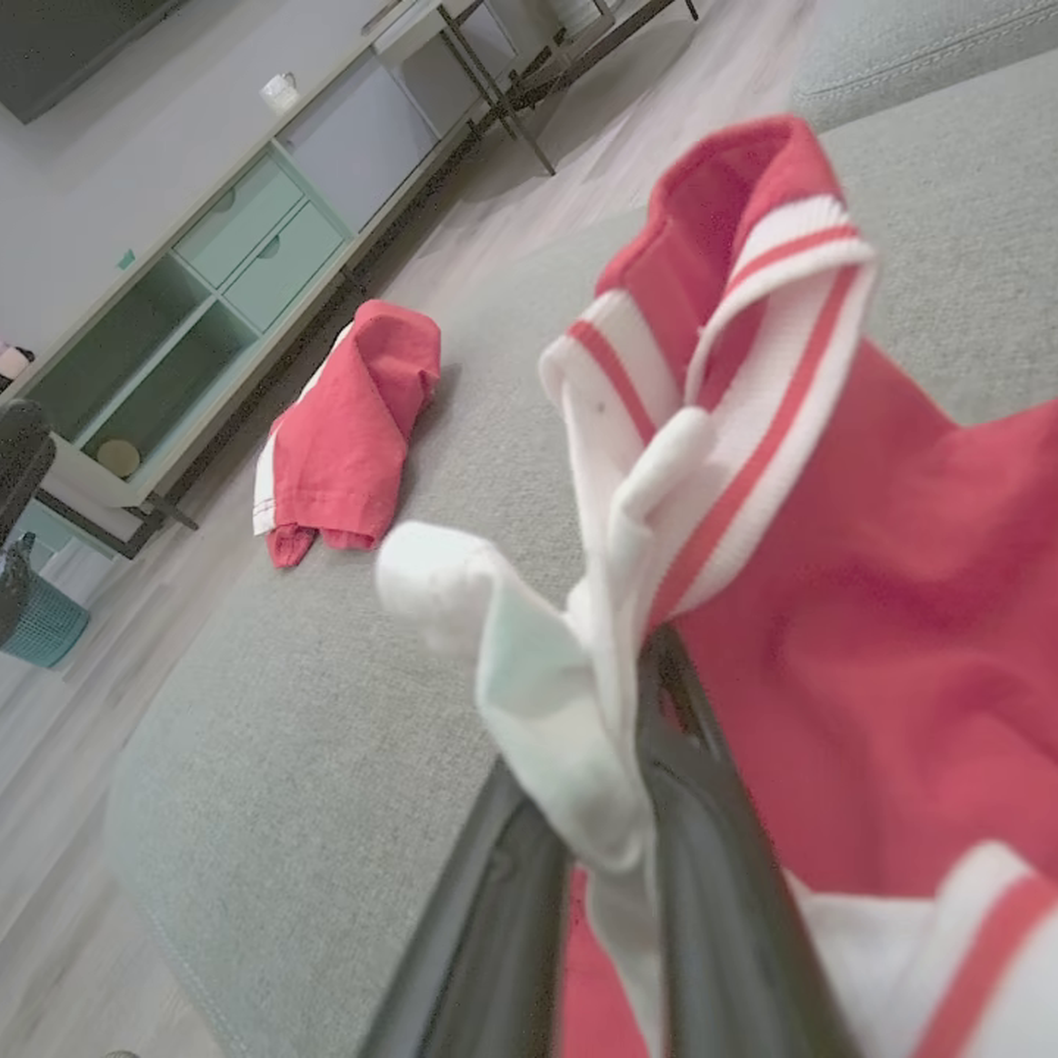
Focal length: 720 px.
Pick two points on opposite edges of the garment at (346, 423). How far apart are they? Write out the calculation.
Actual size ≈ 14.4 cm
Edges: (305, 552), (385, 304)
Size in pixels = √((385 - 305)² + (552 - 304)²) = 261 px
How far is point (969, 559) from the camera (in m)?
0.138
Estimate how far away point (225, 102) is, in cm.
222.0
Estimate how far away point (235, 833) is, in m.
0.298
